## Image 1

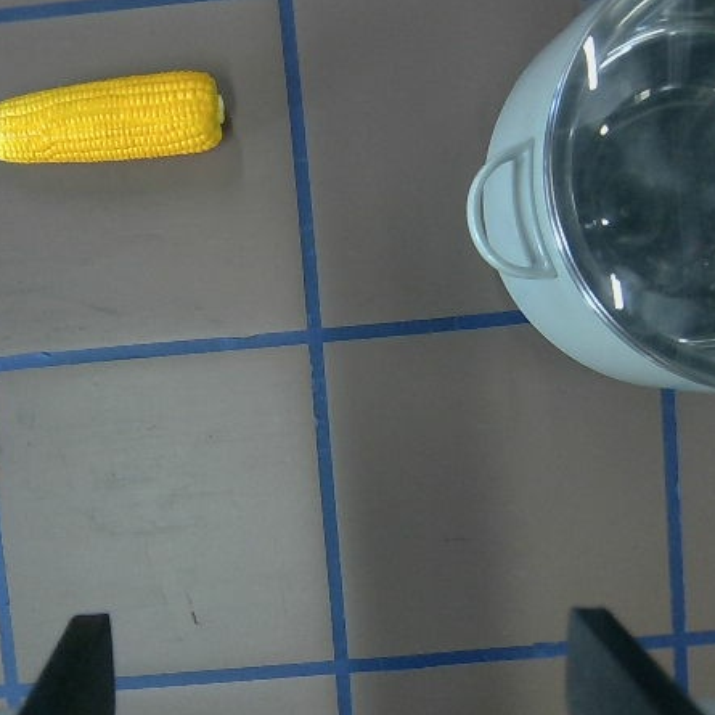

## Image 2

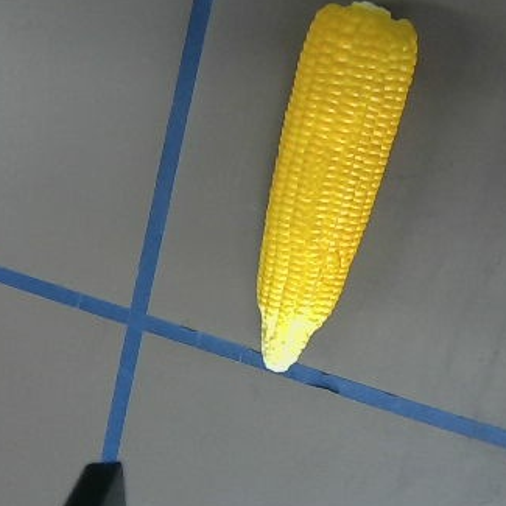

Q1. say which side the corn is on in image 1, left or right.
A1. left

